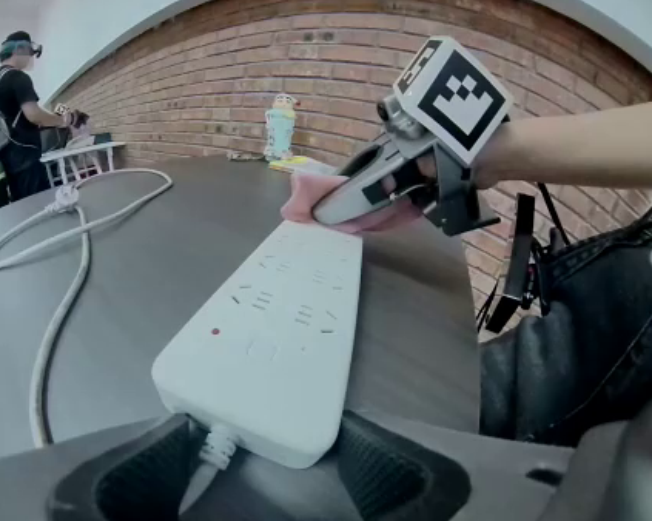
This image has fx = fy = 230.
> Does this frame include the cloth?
Yep.
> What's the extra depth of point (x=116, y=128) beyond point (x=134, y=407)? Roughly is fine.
119 cm.
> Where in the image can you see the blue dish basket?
No blue dish basket in this image.
